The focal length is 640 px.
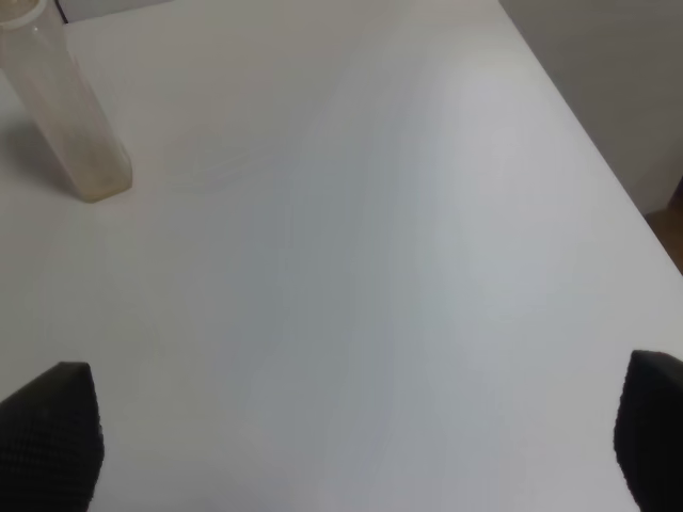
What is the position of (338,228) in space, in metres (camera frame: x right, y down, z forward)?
(0.000, -0.022, 0.445)

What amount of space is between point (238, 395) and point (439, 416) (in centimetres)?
11.5

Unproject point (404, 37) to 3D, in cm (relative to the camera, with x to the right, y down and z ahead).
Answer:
(5.9, -19.9, 57.9)

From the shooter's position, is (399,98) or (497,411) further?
(399,98)

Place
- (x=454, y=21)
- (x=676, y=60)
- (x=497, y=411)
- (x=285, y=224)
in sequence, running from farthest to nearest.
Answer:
(x=676, y=60) → (x=454, y=21) → (x=285, y=224) → (x=497, y=411)

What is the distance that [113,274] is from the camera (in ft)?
1.43

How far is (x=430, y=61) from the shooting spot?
0.55 m

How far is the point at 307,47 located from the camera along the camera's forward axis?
0.58 meters

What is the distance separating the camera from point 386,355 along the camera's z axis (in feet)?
1.25

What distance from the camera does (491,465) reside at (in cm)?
33.4

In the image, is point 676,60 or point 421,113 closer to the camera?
point 421,113

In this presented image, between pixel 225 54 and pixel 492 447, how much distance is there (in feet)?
1.37

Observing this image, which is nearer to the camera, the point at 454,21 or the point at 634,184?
the point at 454,21

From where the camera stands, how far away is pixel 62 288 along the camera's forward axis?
432 millimetres

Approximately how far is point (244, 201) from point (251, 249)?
0.153 ft

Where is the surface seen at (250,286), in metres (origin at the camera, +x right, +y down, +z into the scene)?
(-0.058, 0.017, 0.420)

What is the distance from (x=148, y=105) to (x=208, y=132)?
0.07 metres

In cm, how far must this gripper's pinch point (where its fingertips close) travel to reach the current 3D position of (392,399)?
24.8

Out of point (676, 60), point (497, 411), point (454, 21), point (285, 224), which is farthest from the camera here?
point (676, 60)

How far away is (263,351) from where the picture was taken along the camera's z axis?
388mm

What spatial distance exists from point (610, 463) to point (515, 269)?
5.08 inches

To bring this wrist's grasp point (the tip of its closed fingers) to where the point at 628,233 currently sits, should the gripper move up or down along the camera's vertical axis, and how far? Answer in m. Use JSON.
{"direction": "up", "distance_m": 0.048}

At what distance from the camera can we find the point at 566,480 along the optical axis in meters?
0.33

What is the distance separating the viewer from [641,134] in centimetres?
102.4

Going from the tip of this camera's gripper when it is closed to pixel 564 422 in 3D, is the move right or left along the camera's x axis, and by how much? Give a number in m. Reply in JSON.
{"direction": "right", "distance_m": 0.115}

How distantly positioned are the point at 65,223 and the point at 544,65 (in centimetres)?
65.1

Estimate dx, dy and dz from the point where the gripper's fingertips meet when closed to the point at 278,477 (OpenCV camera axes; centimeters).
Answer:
(-3.7, 8.3, 22.0)
